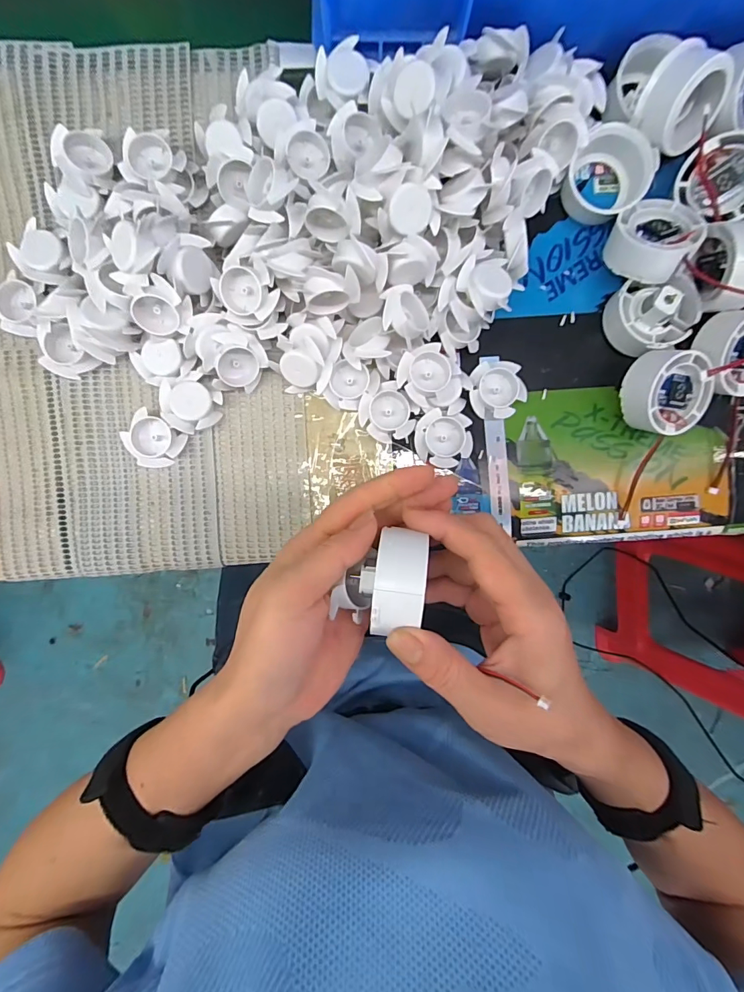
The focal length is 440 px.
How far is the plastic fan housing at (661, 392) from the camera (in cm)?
29.7
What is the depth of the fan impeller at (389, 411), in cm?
30.8
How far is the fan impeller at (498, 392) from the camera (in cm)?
31.1
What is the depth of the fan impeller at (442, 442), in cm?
30.9
